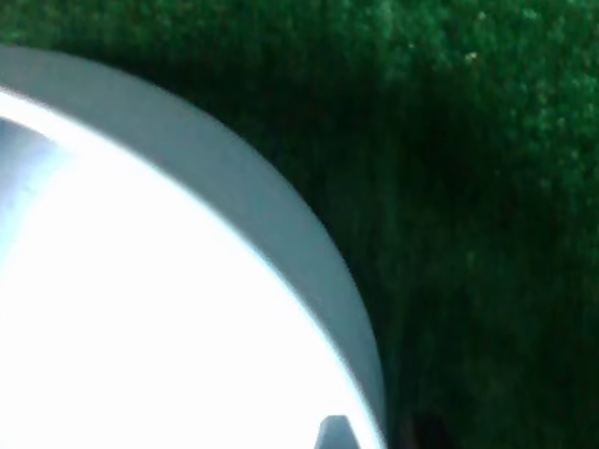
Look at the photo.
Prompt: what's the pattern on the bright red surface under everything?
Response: the surface is actually green, with a speckled, grassy texture

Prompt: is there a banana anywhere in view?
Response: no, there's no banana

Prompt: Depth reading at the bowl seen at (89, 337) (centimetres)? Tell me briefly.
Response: 15.3 centimeters from the camera.

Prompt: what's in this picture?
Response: a close-up, slightly blurry view of part of a round, pale bowl-like object with a very bright white inside, sitting on a green, turf-like surface.

